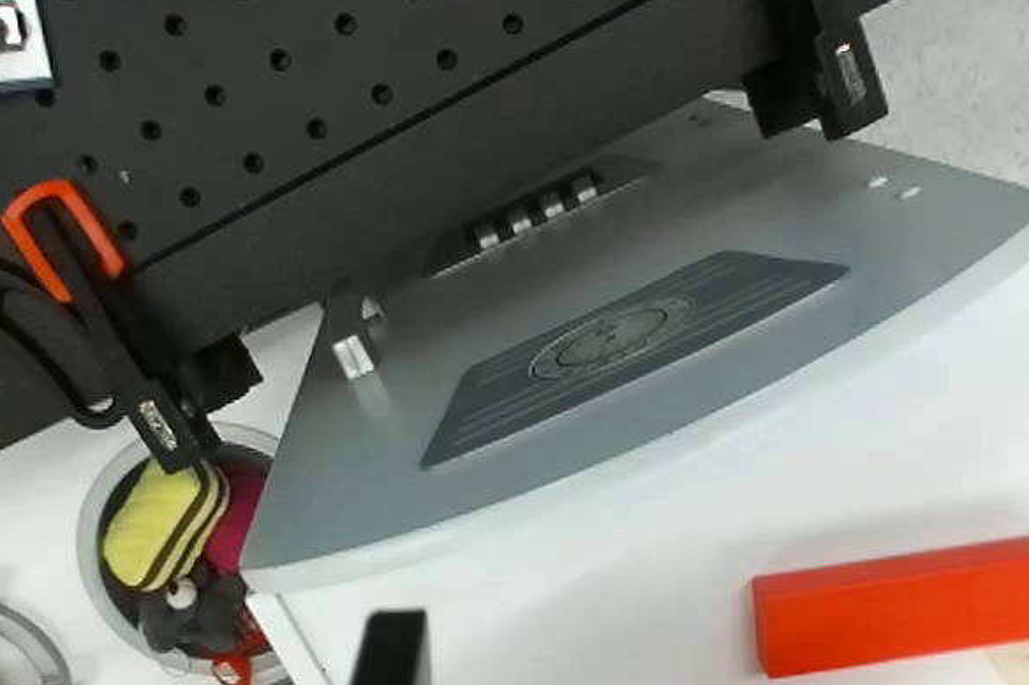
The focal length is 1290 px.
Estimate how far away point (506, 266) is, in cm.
59.2
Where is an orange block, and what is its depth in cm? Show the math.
Position in the image: (952, 599)
Endpoints: (903, 554), (918, 656)
Size in the image = sqrt((918 - 903)**2 + (656 - 554)**2) = 103 px
Actual size ~ 3.1 cm
Depth = focal length * actual size / size in the image = 1290 * 3.1 / 103 = 38.8 cm
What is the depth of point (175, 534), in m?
0.758
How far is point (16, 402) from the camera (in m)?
0.488
